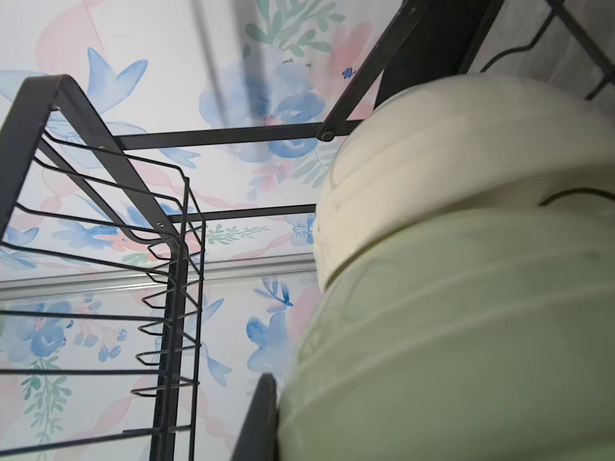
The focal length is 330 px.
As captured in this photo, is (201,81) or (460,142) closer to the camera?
(460,142)

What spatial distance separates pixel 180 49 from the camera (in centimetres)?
27.4

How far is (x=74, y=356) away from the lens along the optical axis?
0.630 meters

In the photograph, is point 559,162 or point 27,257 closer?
point 559,162

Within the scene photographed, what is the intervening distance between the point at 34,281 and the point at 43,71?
544 millimetres

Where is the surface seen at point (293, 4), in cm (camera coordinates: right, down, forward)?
(-1.2, -16.9, 25.1)

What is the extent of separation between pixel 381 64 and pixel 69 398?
0.740 m

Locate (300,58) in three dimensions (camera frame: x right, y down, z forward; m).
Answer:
(-0.007, -0.149, 0.292)

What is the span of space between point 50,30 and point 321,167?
0.993ft

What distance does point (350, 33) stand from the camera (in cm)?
27.5

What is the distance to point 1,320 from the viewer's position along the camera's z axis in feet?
2.132

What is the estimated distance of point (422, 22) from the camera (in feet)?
0.528

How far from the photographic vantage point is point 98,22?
0.247 metres

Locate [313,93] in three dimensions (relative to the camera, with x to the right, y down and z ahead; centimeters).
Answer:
(0.4, -13.2, 32.7)

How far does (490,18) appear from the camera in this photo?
0.162 meters

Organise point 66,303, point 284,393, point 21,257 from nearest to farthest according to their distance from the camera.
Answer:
point 284,393
point 21,257
point 66,303

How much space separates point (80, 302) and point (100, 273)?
7.7 cm

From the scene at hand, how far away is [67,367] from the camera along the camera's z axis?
622mm

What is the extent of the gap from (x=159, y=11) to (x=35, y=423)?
69.2 centimetres

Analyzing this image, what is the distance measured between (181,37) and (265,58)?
0.240 feet

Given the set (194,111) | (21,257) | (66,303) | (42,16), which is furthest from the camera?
(66,303)

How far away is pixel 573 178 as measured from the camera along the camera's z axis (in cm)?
9.3

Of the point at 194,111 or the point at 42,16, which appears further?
the point at 194,111
